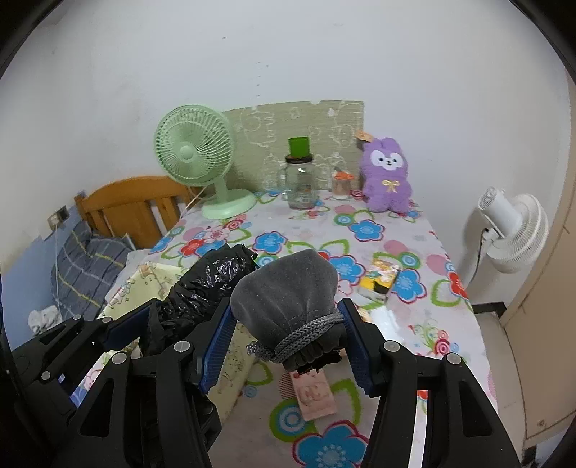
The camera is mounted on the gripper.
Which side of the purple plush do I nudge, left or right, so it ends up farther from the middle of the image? left
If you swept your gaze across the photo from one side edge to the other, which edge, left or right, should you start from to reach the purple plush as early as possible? right
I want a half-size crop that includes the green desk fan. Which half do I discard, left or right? right
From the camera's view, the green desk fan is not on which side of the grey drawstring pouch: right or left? right
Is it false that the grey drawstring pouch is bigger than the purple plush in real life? yes
